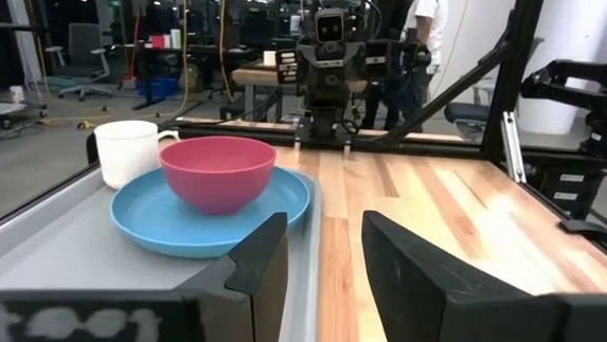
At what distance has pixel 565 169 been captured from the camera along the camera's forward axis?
73.5 cm

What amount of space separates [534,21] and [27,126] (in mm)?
4117

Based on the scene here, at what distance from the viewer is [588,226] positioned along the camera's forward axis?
490 mm

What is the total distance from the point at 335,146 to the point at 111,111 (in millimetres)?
3620

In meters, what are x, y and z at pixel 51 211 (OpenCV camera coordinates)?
(-0.326, 0.052, 0.435)

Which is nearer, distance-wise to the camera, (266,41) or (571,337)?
(571,337)

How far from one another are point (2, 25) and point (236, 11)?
7.793 feet

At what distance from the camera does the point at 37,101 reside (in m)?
3.73

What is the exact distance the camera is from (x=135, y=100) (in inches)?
162.55

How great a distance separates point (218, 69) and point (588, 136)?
3.45 metres

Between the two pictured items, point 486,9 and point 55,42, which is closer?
point 486,9

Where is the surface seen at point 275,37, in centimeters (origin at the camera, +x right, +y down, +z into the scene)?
(-28.8, -139.0, 354.8)

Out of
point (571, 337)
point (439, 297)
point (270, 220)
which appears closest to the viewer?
point (571, 337)

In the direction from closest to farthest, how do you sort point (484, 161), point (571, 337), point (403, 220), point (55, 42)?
point (571, 337)
point (403, 220)
point (484, 161)
point (55, 42)

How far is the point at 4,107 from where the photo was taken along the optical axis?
3.28 meters

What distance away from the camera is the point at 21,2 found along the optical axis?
3621 mm

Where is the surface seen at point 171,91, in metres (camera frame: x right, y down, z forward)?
(-1.549, -0.929, 3.965)

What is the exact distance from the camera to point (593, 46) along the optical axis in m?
3.24

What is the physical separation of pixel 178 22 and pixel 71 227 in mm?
3846

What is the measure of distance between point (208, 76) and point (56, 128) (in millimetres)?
1597

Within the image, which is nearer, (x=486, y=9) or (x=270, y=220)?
(x=270, y=220)

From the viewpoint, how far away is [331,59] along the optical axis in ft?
1.88

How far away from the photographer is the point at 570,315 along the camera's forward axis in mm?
37
